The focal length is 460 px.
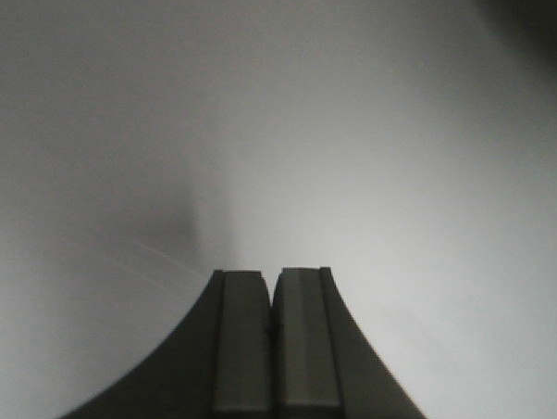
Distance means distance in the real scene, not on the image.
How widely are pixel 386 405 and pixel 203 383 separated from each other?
2.7cm

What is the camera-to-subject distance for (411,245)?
212 mm

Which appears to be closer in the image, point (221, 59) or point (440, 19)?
point (221, 59)

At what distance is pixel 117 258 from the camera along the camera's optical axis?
0.17 metres

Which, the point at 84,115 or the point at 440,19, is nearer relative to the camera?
the point at 84,115

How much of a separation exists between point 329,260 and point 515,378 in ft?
0.36

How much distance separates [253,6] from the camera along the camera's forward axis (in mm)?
190

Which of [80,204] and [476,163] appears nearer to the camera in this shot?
[80,204]

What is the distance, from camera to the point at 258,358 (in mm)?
79

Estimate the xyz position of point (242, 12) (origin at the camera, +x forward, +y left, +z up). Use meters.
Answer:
(0.188, 0.015, 0.083)

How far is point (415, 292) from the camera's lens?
0.22 meters

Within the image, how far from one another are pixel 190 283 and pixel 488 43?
0.576 ft

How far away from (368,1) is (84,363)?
19.4 centimetres

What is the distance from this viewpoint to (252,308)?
93 mm

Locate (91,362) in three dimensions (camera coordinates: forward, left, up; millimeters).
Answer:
(173, 70, -57)

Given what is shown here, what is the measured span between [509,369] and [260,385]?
19.6cm

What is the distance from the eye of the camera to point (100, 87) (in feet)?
0.58

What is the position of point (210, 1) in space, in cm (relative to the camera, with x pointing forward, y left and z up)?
(18.5, 2.8, 8.6)

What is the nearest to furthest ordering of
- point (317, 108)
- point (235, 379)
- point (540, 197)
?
point (235, 379)
point (317, 108)
point (540, 197)

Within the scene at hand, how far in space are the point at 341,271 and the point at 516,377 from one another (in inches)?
4.02

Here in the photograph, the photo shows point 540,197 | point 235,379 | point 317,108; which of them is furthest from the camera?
point 540,197

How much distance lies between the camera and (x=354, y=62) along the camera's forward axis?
0.20 meters

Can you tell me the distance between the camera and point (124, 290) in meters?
0.17
